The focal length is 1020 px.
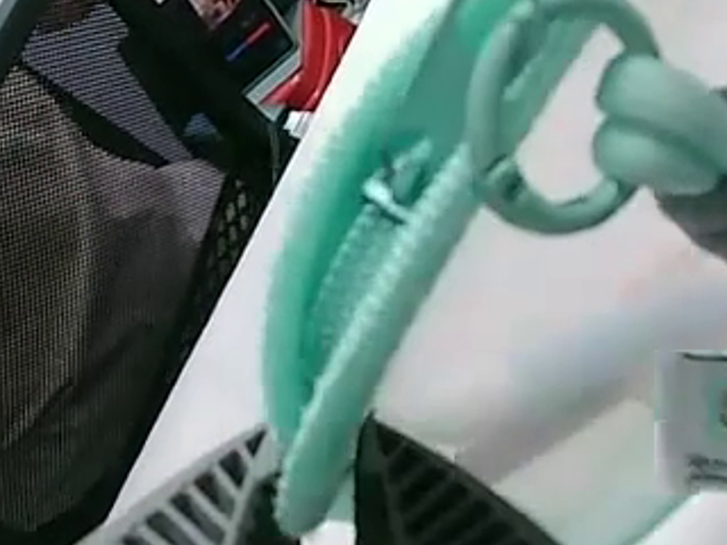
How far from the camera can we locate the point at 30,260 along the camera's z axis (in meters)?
0.831

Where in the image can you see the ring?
[544, 107]

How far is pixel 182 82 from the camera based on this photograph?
36.19 inches

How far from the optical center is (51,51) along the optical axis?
0.823m

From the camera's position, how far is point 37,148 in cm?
82.4

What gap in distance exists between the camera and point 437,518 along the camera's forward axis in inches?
4.51

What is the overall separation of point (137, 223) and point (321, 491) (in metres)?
0.814

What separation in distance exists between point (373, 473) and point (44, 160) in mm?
762

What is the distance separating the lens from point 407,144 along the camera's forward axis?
131mm

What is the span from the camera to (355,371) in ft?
0.388

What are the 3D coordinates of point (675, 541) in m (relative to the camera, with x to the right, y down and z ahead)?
(0.103, 0.089, 0.342)

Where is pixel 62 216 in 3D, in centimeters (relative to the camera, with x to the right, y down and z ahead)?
(-24.8, -4.6, 84.6)

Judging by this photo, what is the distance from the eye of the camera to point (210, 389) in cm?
63.1

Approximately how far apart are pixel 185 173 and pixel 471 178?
0.851m

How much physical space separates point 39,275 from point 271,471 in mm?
761
